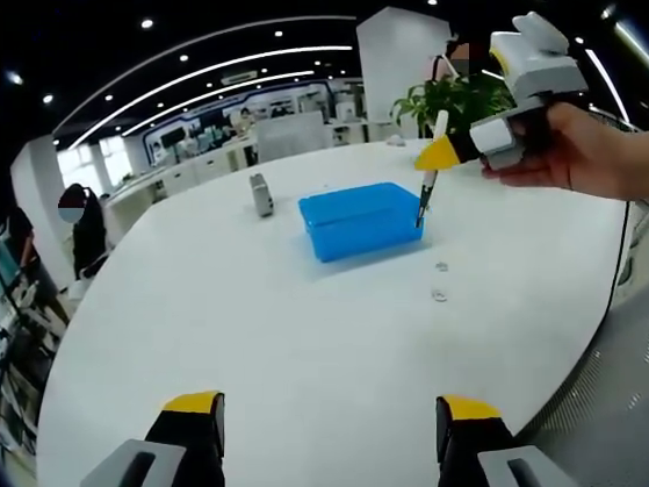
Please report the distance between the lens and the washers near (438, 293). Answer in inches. 9.8
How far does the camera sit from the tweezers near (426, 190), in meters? 0.215
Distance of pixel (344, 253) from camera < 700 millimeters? Yes.
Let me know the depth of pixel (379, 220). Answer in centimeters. 31.3
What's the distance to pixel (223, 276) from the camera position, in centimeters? 34.2
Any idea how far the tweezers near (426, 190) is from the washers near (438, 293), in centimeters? 11.6
